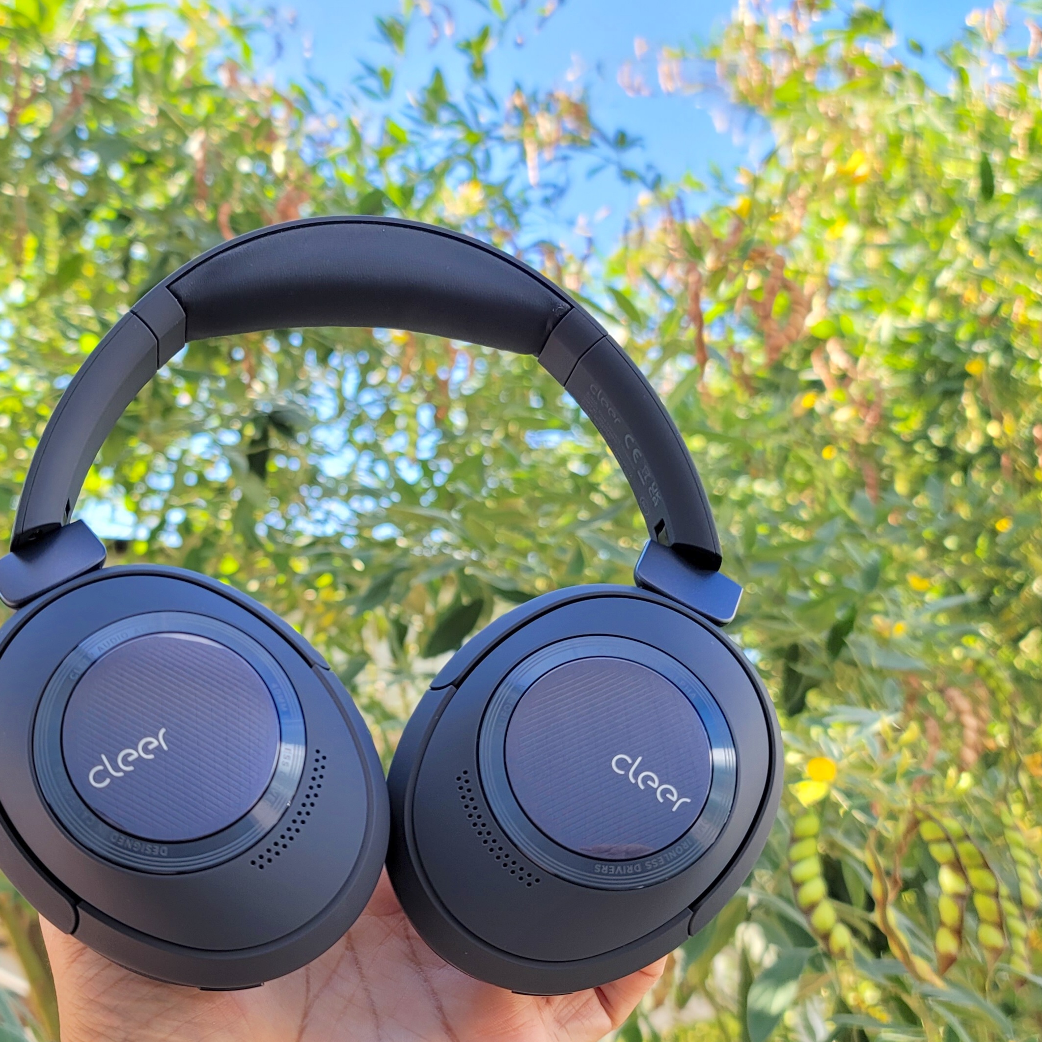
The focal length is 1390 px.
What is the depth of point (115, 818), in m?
0.293
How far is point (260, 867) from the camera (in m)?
0.295
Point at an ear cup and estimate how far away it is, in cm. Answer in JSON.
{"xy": [173, 778], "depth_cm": 29.6}
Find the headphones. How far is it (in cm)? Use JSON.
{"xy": [269, 743], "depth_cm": 30.4}
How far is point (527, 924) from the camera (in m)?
0.309
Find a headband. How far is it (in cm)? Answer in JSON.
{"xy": [381, 297], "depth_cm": 36.8}
